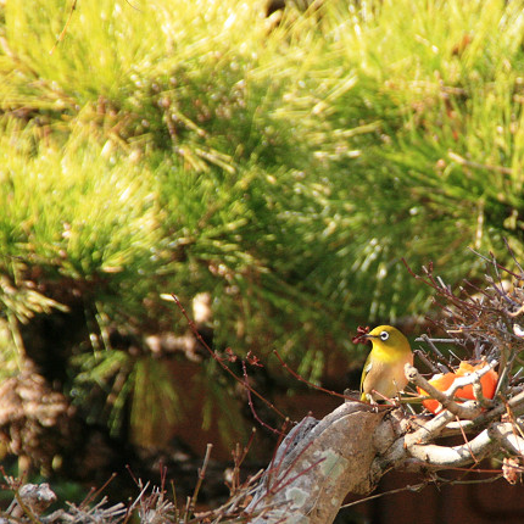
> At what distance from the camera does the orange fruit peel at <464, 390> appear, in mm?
1113
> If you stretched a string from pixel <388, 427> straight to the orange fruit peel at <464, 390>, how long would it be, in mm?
86
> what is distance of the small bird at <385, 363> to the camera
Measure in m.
1.093
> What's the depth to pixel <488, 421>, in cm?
105.1
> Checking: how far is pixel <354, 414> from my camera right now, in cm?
113.1
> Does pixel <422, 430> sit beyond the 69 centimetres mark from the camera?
yep
